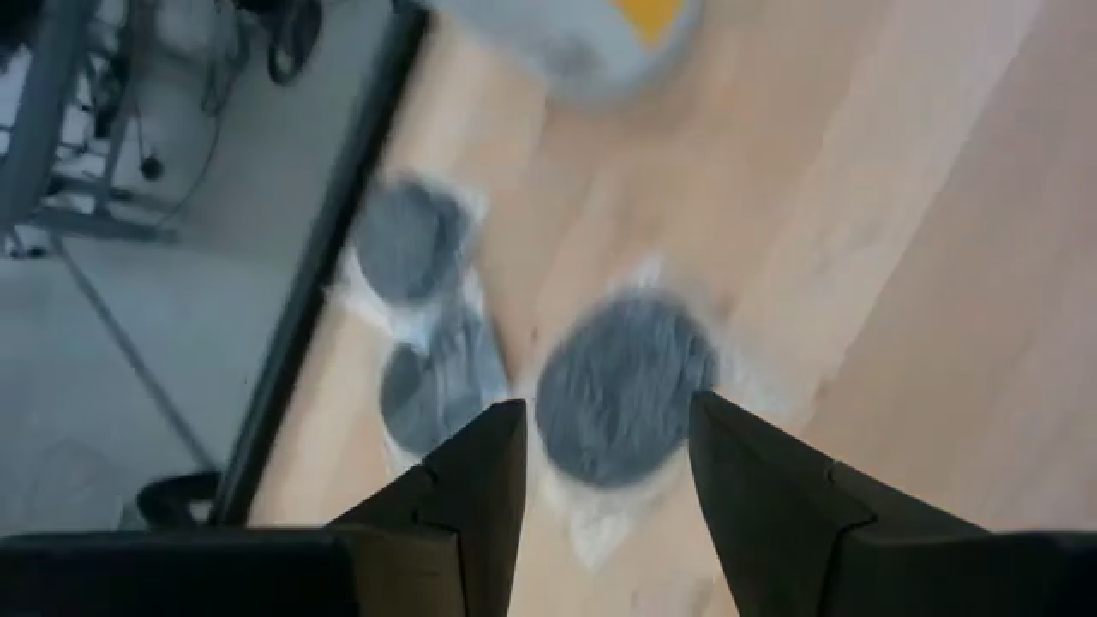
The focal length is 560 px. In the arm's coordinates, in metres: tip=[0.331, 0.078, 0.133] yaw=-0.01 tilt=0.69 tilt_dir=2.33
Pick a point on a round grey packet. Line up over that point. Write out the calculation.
Round grey packet: at (626, 389)
Spot straight below the gripper: (748, 398)
Gap right in the image ~ -0.054 m
Gap up in the image ~ 0.003 m
Image right, in the arm's axes = (cos(yaw), sin(yaw)) = (cos(-0.01), sin(-0.01)) = (1.000, -0.010)
Image up, in the arm's axes = (-sin(yaw), cos(yaw)) = (0.010, 1.000)
Move = gap right * image right + gap up * image up = -0.054 * (1.000, -0.010) + 0.003 * (0.010, 1.000) = (-0.054, 0.004) m
Goal = tip + move = (0.331, 0.078) + (-0.054, 0.004) = (0.277, 0.082) m
Distance to move = sqrt((-0.054)**2 + 0.004**2) = 0.054 m
Lined up before moving (within 0.02 m)? 0.054 >= 0.02, so no
